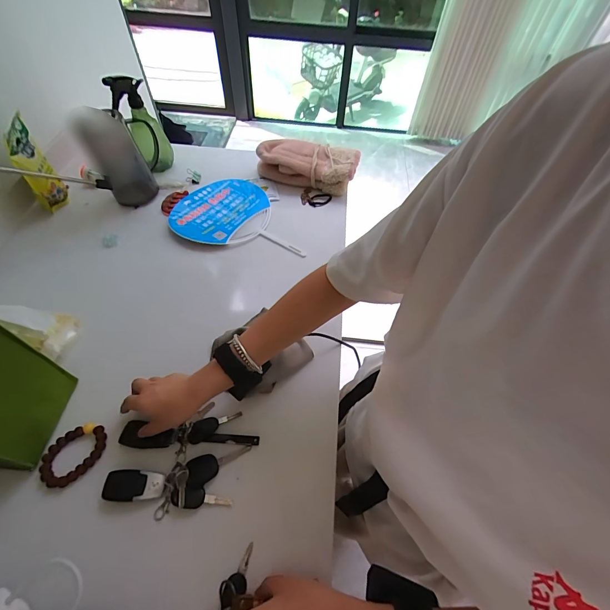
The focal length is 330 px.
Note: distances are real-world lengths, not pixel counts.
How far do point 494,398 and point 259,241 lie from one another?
54.3cm

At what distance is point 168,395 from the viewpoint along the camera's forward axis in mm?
408

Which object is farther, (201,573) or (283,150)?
(283,150)

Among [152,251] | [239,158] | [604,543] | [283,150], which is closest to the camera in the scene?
[604,543]

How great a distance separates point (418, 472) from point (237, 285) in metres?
0.481

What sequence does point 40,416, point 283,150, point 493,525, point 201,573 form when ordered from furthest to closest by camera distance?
point 283,150 > point 40,416 > point 201,573 > point 493,525

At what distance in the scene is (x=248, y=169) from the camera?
900 millimetres

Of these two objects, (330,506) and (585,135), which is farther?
(330,506)

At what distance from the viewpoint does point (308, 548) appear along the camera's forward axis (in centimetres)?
39.8

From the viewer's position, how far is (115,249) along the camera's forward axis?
66.9 cm

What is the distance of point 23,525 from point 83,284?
1.330 ft

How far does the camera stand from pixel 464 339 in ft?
0.868

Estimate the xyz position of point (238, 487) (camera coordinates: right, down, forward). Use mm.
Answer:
(-88, 241, 433)

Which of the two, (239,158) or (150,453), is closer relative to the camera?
(150,453)

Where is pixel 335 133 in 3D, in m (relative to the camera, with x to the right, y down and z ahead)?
(0.243, -1.373, 2.624)

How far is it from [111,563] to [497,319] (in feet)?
1.597

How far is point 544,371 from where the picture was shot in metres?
0.206

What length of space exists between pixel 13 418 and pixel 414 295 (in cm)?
49.8

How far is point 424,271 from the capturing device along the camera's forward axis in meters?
0.313

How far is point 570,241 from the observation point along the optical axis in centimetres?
18.8

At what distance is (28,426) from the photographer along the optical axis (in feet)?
1.381

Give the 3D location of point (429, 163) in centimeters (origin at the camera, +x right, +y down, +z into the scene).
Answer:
(97.5, -111.4, 257.1)
